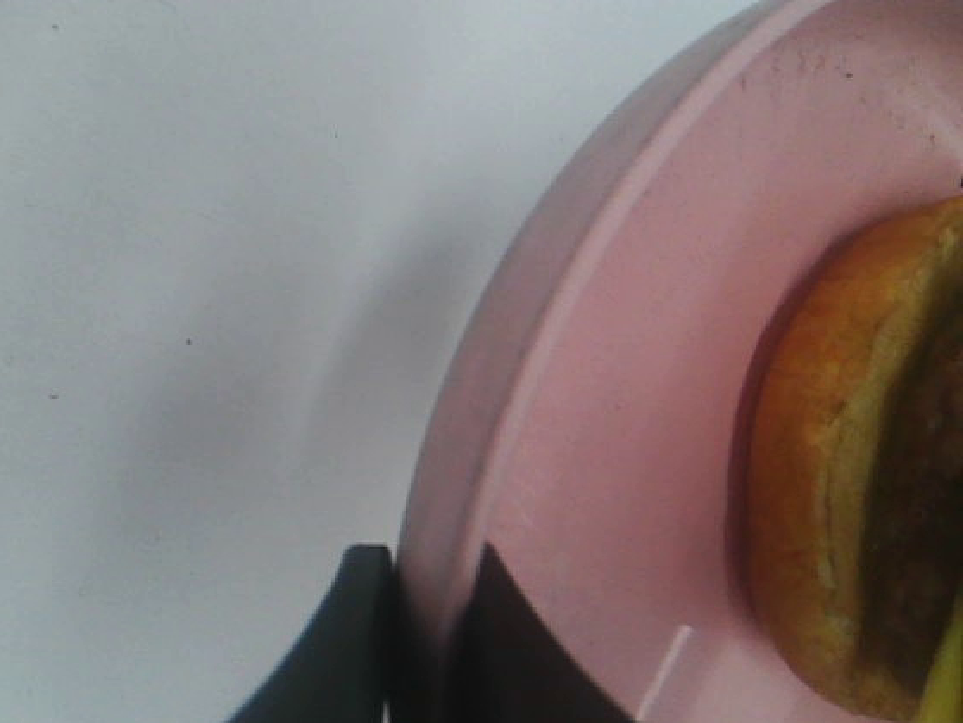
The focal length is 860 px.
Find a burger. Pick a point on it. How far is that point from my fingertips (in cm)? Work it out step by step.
Where the fingertips would meet: pixel (411, 605), depth: about 12.0 cm
Burger: pixel (860, 484), depth: about 14.7 cm
Ahead = object depth - fingertip depth = 14.7 - 12.0 = 2.7 cm
Right of the fingertips: about 7.6 cm
Down from the fingertips: about -1.4 cm
Straight-line distance = sqrt(ahead^2 + right^2 + down^2) = sqrt(2.7^2 + 7.6^2 + (-1.4)^2) = 8.2 cm
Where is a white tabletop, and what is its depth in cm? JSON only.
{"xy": [119, 344], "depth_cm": 22.3}
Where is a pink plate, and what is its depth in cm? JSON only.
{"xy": [601, 432], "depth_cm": 14.2}
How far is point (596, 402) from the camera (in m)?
0.14
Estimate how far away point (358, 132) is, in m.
0.26
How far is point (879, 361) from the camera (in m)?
0.14
